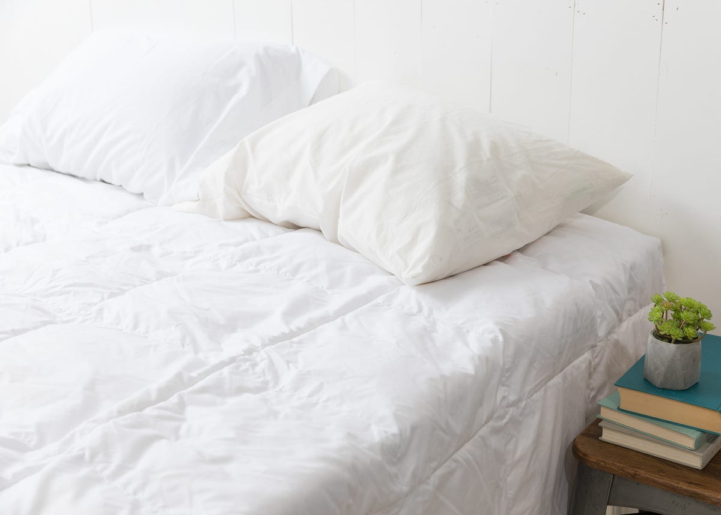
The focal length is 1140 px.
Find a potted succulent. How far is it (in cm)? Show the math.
Position in the image: (675, 341)
Endpoints: (669, 388), (682, 296)
Span in the image = √((682 − 669)² + (388 − 296)²) = 93 px
Physical span ≈ 12.8 cm
Depth = focal length × physical span ÷ span in the image = 1140 × 12.8 ÷ 93 = 156.9 cm
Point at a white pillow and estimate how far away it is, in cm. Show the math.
Position in the image: (405, 180)
Endpoints: (206, 170), (625, 180)
Span in the image = √((625 − 206)² + (180 − 170)²) = 419 px
Physical span ≈ 65.1 cm
Depth = focal length × physical span ÷ span in the image = 1140 × 65.1 ÷ 419 = 177.1 cm
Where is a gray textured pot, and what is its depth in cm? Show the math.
Position in the image: (672, 364)
Endpoints: (645, 359), (700, 368)
Span in the image = √((700 − 645)² + (368 − 359)²) = 56 px
Physical span ≈ 7.7 cm
Depth = focal length × physical span ÷ span in the image = 1140 × 7.7 ÷ 56 = 156.8 cm
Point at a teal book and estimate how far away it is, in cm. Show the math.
Position in the image: (650, 425)
Endpoints: (598, 403), (700, 443)
Span in the image = √((700 − 598)² + (443 − 403)²) = 110 px
Physical span ≈ 15.0 cm
Depth = focal length × physical span ÷ span in the image = 1140 × 15.0 ÷ 110 = 155.5 cm
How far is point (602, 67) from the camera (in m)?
1.927
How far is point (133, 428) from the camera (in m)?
1.280
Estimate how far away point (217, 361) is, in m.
1.420
